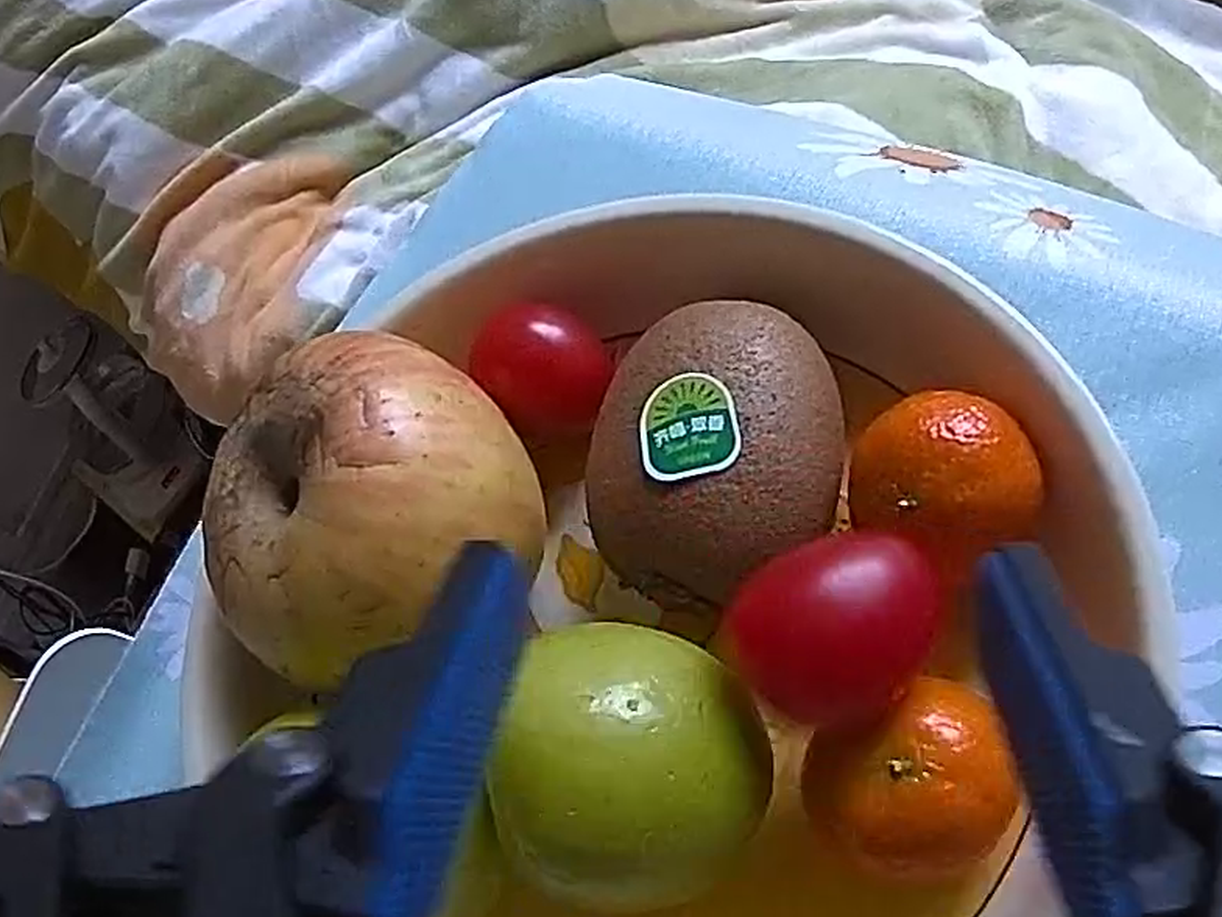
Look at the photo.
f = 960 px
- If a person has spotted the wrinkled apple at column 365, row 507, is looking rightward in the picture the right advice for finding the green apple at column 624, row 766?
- yes
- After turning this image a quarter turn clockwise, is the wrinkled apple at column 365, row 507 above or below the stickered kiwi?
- above
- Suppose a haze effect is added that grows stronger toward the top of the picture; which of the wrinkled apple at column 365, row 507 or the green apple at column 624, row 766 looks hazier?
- the wrinkled apple
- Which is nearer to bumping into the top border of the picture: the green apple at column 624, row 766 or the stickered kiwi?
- the stickered kiwi
